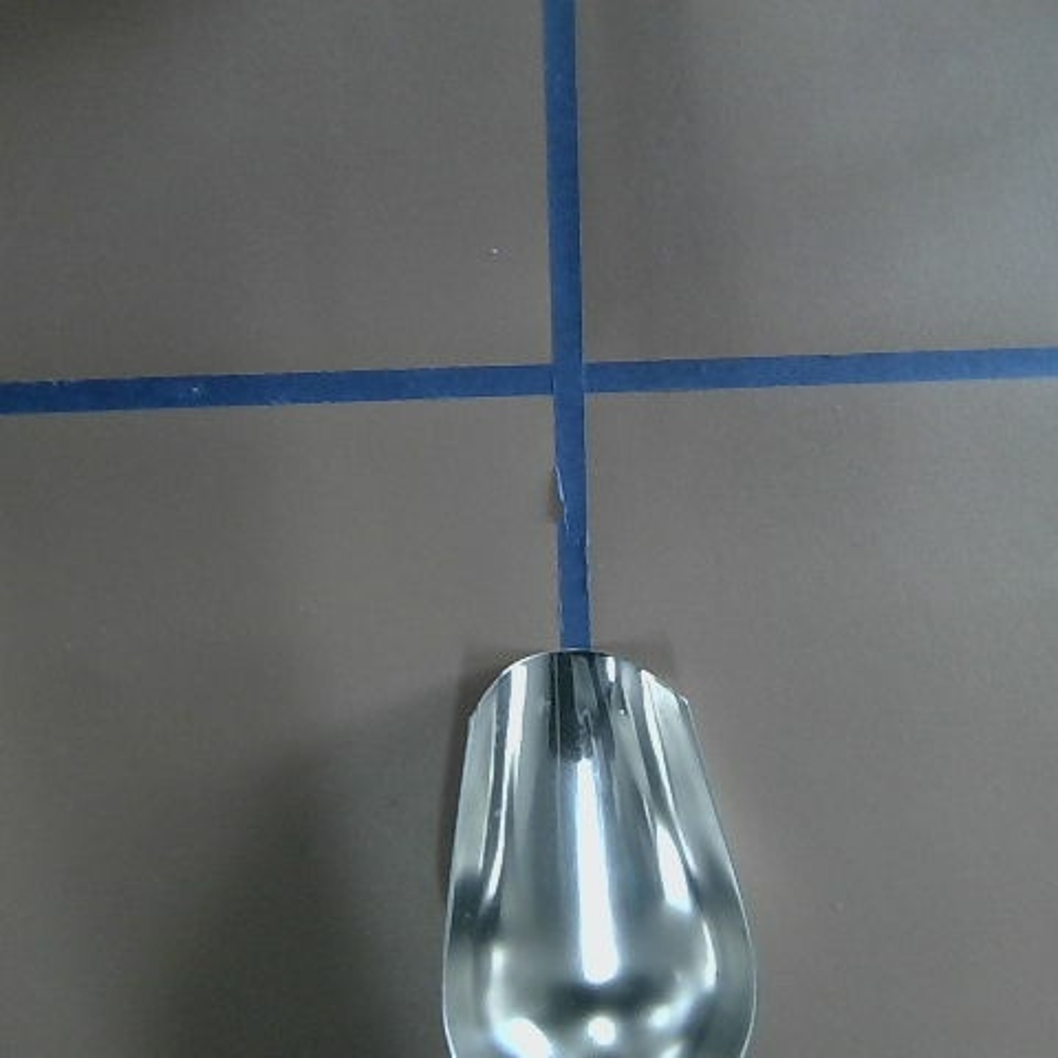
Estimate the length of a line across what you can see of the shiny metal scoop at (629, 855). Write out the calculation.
Physical size: about 8.9 cm
Opposite edges: (452, 855), (728, 855)
Size in pixels = 728 - 452 = 276 px
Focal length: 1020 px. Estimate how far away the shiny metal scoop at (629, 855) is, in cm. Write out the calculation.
Depth = focal length * physical size / size in pixels = 1020 * 8.9 / 276 = 32.9 cm
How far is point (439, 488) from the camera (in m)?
0.332
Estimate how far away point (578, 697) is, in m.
0.331
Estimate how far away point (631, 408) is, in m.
0.334
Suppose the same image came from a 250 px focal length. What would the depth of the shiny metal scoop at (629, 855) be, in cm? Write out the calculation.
Depth = focal length * physical size / size in pixels = 250 * 8.9 / 276 = 8.1 cm
